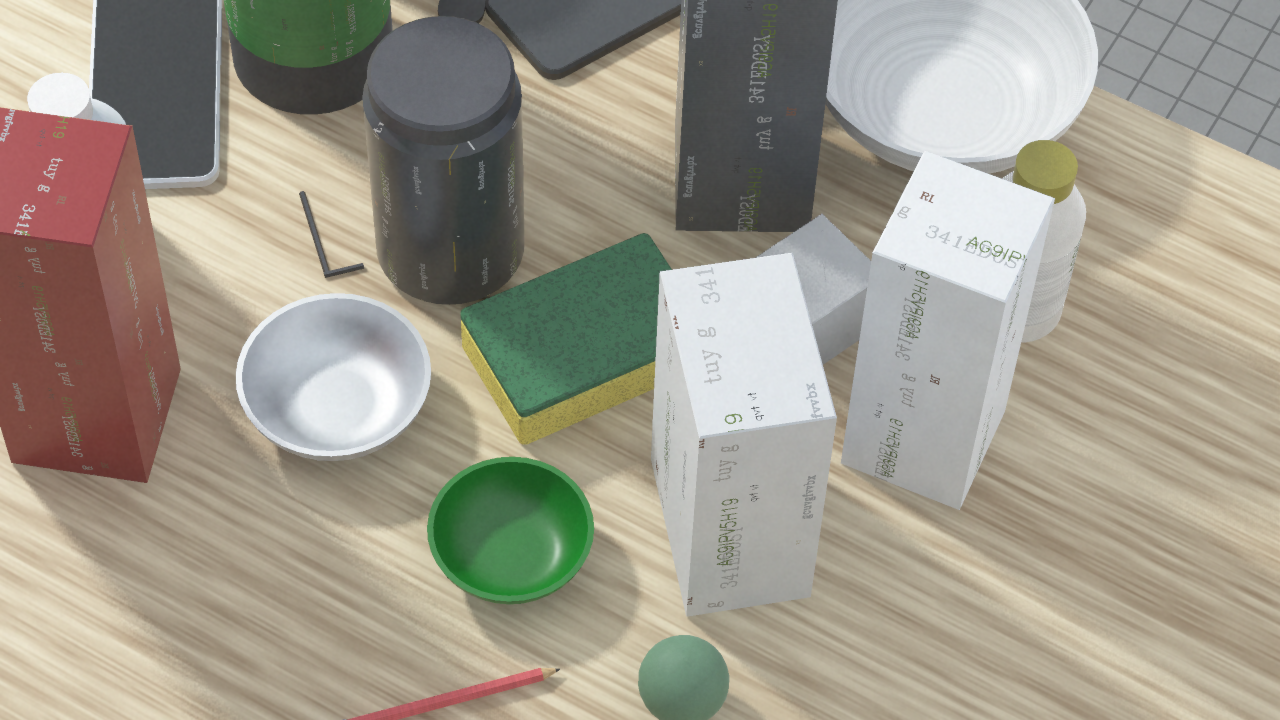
Looking at the jar at pixel (445,159), how wide is it? In m, please. Return JSON.
=> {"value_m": 0.07}
How far is the jar at pixel (445,159) to the box at pixel (740,432)? In m, please. Return JSON.
=> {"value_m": 0.22}
I'd like the distance from the camera to the jar at pixel (445,159). In m, please. Return JSON.
=> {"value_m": 1.40}
Find the distance between the hex key at pixel (319,244) and the camera. In m, please. Return JSON.
=> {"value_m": 1.52}
